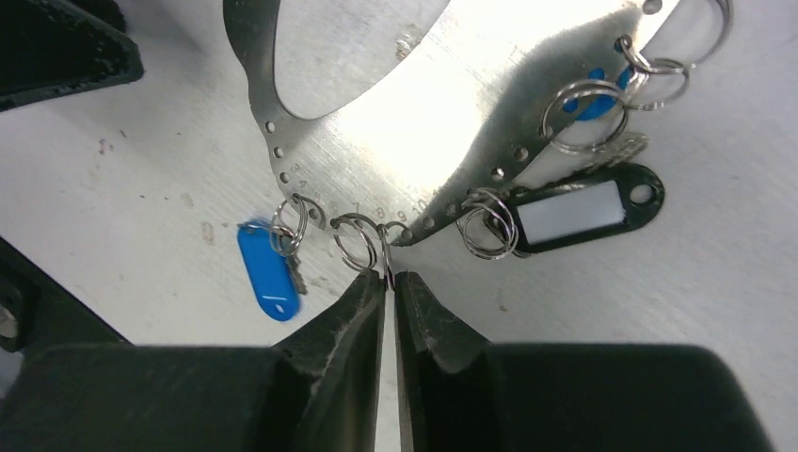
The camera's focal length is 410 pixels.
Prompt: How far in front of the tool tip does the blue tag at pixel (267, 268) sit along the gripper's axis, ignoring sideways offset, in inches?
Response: 0.7 inches

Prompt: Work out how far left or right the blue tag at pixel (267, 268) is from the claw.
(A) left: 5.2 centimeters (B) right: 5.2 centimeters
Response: (A)

